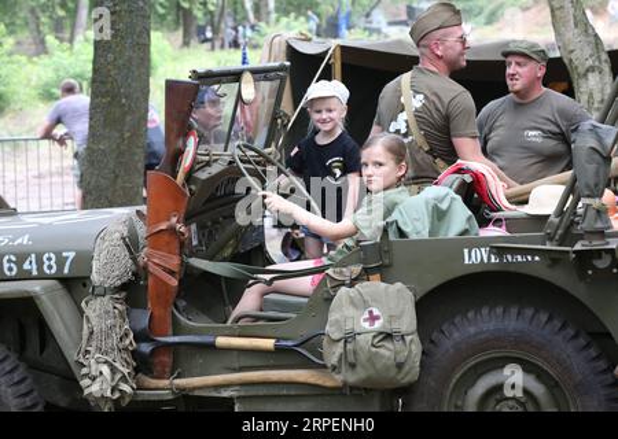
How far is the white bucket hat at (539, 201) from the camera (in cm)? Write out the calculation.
Endpoints: (518, 209), (565, 186)
Physical span ≈ 21.1 cm
Span in pixels = √((565 - 518)² + (209 - 186)²) = 52 px
Focal length ≈ 2140 px
Distance from the camera = focal length × physical span / span in pixels = 2140 × 21.1 / 52 = 868.3 cm
